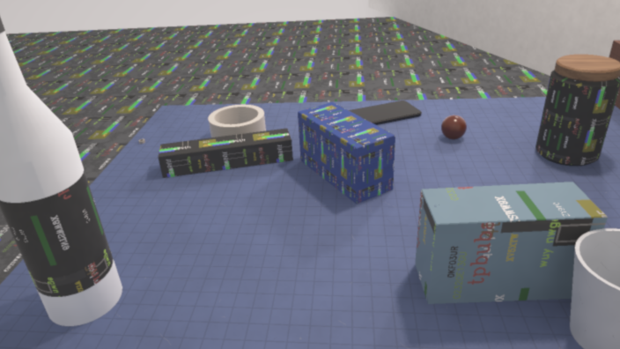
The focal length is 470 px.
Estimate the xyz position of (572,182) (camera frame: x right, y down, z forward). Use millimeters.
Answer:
(258, 8, 470)

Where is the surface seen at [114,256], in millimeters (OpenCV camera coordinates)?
(-235, 99, 557)

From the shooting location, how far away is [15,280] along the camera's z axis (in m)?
0.528

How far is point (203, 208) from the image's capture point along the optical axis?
25.11 inches

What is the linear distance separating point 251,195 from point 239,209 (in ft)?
0.120

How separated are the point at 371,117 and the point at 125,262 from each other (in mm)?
494

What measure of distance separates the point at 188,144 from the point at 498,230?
479mm

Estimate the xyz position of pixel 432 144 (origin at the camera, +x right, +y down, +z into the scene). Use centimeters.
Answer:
(19.9, -4.8, 76.6)

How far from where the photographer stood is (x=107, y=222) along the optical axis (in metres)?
0.619

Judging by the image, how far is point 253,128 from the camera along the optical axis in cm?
76.5

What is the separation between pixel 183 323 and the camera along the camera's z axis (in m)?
0.464

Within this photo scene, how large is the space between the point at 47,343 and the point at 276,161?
0.398 metres

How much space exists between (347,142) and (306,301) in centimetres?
21.5

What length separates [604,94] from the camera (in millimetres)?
626

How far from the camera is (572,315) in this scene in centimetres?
42.7

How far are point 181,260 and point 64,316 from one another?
13.4 centimetres

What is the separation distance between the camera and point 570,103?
2.112ft

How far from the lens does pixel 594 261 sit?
17.06 inches
